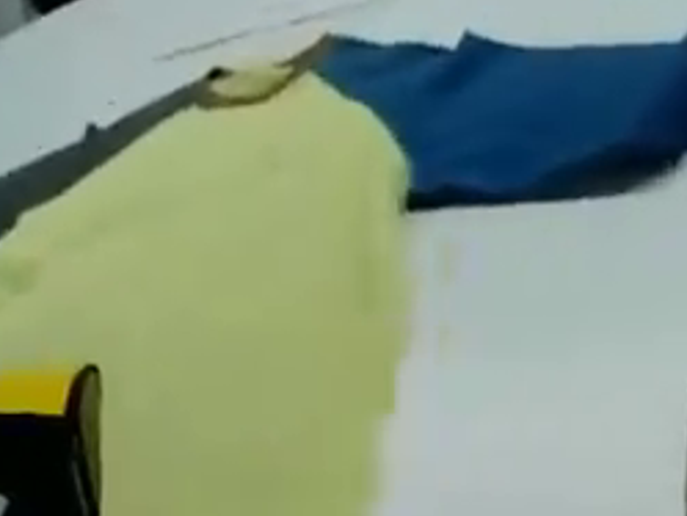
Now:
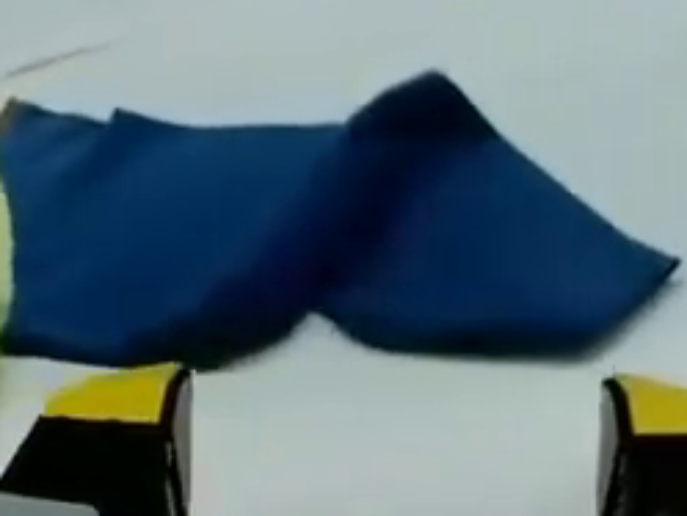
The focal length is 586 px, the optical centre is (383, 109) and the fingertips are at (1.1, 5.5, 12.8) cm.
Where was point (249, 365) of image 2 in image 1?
[651, 188]
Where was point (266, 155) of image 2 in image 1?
[618, 62]
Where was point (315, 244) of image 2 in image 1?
[682, 113]
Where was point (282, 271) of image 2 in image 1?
[666, 125]
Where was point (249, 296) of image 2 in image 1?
[640, 147]
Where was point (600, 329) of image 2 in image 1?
out of view
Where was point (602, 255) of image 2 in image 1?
out of view
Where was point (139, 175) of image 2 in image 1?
[499, 81]
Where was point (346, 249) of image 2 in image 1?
out of view
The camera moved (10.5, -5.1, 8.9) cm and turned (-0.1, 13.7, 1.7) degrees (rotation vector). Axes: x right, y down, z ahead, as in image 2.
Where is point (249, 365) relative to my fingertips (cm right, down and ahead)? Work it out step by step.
In image 1: (651, 188)
Lens distortion: too large to triangulate
Estimated depth ≈ 17.2 cm
Right of the camera ≈ -4.3 cm
Down from the camera ≈ 8.2 cm
Offset = (right, down, depth) - fingertips = (-4.3, 8.2, 17.2) - (1.1, 5.5, 12.8) = (-5.4, 2.7, 4.4) cm
Would closing now pinch that exact spot? no
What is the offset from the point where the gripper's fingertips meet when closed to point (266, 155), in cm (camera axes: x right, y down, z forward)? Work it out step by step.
In image 1: (618, 62)
Lens distortion: too large to triangulate
Estimated depth ≈ 25.9 cm
Right of the camera = (x - centre x) · depth / focal length = (266 - 383) · 25.9 / 586 = -5.2 cm
Down from the camera = (y - centre y) · depth / focal length = (155 - 109) · 25.9 / 586 = 2.0 cm
Offset = (right, down, depth) - fingertips = (-5.2, 2.0, 25.9) - (1.1, 5.5, 12.8) = (-6.3, -3.5, 13.1) cm
Would closing now pinch that exact spot? no
